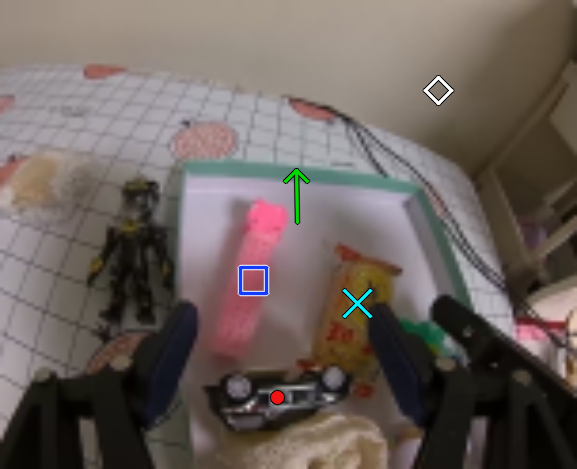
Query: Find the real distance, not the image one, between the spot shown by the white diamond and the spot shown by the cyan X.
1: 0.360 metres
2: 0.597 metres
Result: 1
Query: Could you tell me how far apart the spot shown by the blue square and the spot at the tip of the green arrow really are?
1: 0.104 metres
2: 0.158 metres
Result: 1
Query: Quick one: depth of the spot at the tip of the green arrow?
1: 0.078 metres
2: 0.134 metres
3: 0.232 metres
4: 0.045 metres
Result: 3
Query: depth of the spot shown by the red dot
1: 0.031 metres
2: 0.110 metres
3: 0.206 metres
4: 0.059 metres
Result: 2
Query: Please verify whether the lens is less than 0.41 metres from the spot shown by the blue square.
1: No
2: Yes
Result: 2
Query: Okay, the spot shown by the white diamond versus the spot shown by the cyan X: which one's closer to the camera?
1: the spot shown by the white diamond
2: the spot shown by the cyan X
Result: 2
